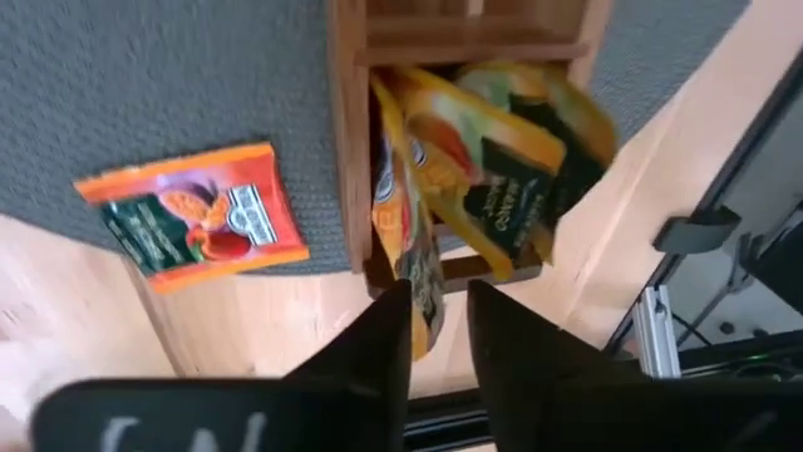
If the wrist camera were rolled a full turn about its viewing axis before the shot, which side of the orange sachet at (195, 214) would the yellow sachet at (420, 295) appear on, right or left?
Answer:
Right
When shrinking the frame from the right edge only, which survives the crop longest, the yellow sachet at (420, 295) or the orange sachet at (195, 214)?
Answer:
The orange sachet
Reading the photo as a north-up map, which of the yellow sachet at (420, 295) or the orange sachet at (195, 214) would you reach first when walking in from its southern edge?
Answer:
The yellow sachet
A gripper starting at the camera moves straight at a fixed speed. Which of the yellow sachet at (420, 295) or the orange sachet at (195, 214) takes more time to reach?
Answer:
The orange sachet
